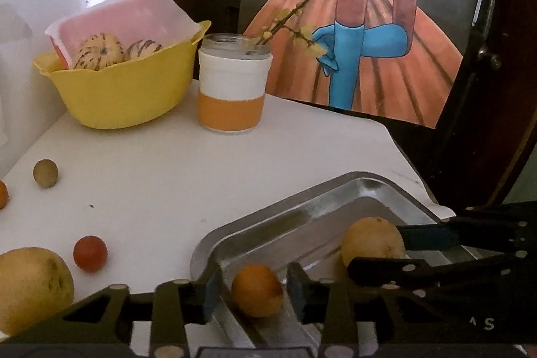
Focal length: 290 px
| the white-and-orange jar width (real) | 7.4 cm |
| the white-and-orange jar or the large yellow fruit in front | The large yellow fruit |
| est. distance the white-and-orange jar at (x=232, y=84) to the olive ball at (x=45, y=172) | 21.0 cm |
